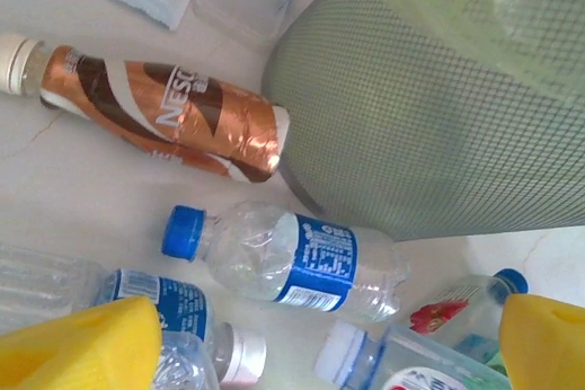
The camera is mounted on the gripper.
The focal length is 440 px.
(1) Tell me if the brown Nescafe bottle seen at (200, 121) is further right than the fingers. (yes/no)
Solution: no
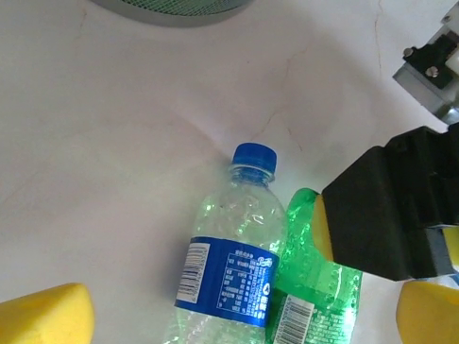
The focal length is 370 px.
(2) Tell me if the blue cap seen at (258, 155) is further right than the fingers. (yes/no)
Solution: yes
